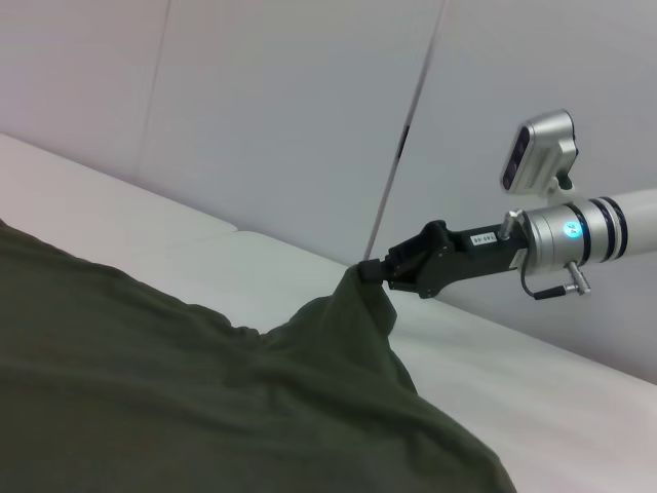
Input: Does the surface at (425, 118) lie beyond 600 mm of the camera?
1) Yes
2) No
Output: 1
Input: Does the surface at (227, 45) lie beyond 490 mm of the camera?
1) No
2) Yes
Output: 2
Input: Does the surface at (556, 41) lie beyond 1400 mm of the camera?
1) Yes
2) No
Output: 2
Input: Does the surface at (347, 105) lie beyond 500 mm of the camera?
1) No
2) Yes
Output: 2
Input: Does the surface at (54, 332) lie beyond 200 mm of the camera?
1) Yes
2) No
Output: 1
Input: Does the surface at (435, 59) lie beyond 400 mm of the camera?
1) No
2) Yes
Output: 2
Input: what is distance of the surface at (136, 451) to the camera
1) 702 mm
2) 347 mm
Output: 2
Input: What's the distance between the surface at (136, 451) and the surface at (556, 41)?
1) 625 mm
2) 415 mm
Output: 1
